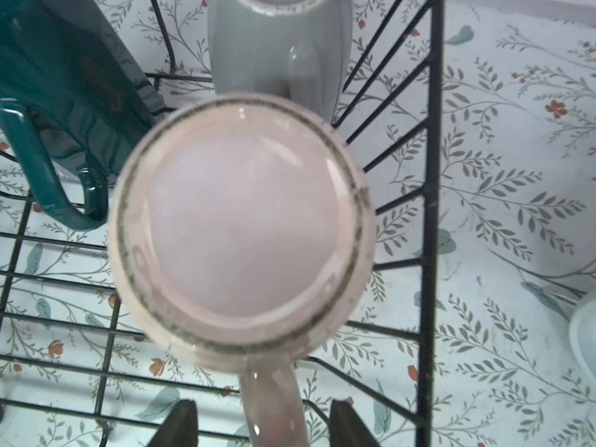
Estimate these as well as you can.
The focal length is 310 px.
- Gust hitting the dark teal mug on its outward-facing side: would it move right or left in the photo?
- right
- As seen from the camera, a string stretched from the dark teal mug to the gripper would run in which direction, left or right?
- right
